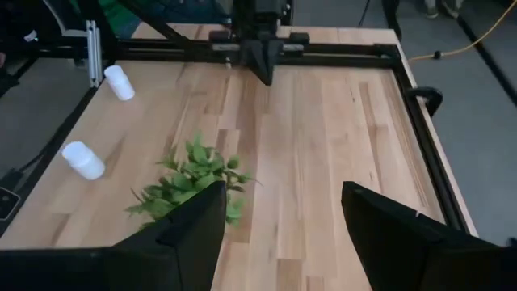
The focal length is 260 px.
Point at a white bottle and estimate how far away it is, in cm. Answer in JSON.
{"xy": [85, 162], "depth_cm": 44.6}
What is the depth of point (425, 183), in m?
0.460
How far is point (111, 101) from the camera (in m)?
0.604
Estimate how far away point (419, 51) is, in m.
2.032
